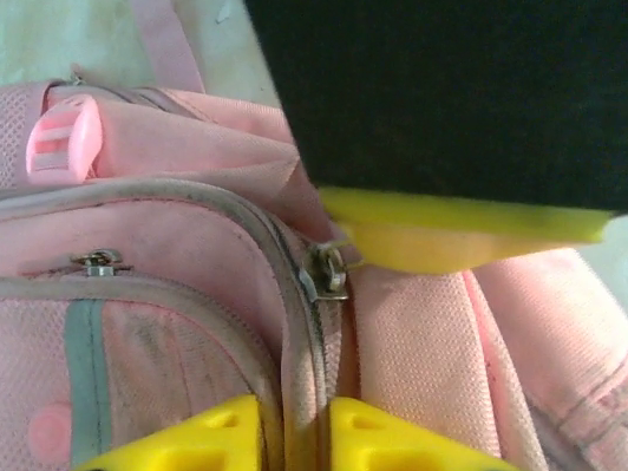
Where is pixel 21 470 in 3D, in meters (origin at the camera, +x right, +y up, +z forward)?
(-0.078, -0.062, 0.116)

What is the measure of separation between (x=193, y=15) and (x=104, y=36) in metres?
0.06

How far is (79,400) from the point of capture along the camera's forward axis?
11.2cm

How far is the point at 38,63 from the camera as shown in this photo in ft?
0.85

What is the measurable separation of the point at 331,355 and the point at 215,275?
0.128ft

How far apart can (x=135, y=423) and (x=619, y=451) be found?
112 mm

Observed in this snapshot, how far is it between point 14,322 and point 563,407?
145 millimetres

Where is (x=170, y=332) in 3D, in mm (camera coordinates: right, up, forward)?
(-34, -23, 106)

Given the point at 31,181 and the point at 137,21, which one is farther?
the point at 137,21

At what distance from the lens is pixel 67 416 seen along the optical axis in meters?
0.11

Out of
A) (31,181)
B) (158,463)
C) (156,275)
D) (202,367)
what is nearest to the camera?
(158,463)

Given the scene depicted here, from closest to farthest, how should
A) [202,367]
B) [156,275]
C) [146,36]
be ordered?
[202,367] → [156,275] → [146,36]

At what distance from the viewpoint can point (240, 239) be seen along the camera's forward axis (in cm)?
11.2

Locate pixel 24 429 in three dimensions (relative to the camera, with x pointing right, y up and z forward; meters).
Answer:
(-0.079, -0.052, 0.119)

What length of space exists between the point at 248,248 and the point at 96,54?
189 millimetres

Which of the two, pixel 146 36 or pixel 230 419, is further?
pixel 146 36

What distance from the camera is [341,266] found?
9.8 centimetres

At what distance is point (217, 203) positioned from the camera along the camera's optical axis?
11.6cm

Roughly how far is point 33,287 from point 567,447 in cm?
14.4

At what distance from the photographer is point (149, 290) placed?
0.364 feet

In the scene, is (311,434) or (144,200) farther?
(144,200)

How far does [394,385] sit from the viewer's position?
0.296ft

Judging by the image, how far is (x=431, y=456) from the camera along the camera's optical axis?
70mm
